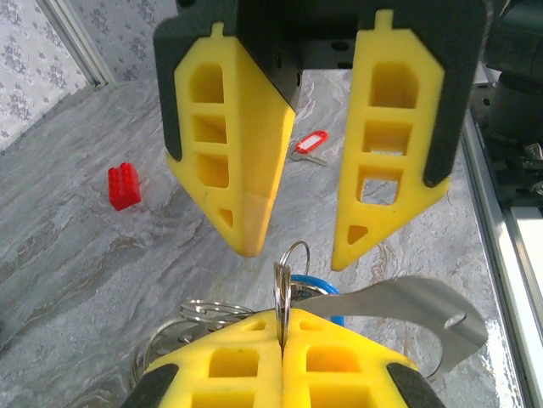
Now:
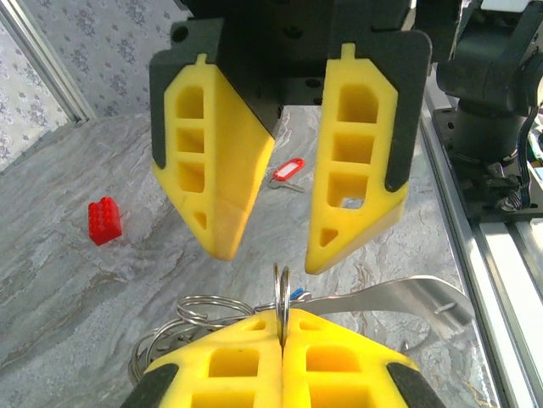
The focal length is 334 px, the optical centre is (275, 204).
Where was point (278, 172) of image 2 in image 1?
[301, 145]
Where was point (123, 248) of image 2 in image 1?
[142, 214]
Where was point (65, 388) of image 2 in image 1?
[87, 346]
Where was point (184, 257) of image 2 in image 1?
[203, 226]
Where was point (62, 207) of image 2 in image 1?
[82, 171]
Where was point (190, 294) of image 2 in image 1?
[208, 264]
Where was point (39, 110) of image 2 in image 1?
[59, 71]
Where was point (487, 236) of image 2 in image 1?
[519, 221]
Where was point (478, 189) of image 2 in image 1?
[512, 171]
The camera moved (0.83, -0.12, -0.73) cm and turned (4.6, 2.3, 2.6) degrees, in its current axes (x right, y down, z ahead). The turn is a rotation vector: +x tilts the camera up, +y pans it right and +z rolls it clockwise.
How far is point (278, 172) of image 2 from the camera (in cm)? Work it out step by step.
Match in image 1: (301, 145)
Lens distortion: small
Corrected for the turn = (301, 145) rotated by (-4.6, -2.3, -2.6) degrees = (285, 172)
Parallax in x = 285 − 278 = 7 px, too small to triangulate
Depth by eye ≈ 42.2 cm
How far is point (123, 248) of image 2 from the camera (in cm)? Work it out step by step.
Match in image 1: (142, 214)
Lens distortion: small
Corrected for the turn = (142, 214) rotated by (-4.6, -2.3, -2.6) degrees = (127, 248)
Parallax in x = 127 − 123 = 4 px, too small to triangulate
Depth by eye ≈ 38.9 cm
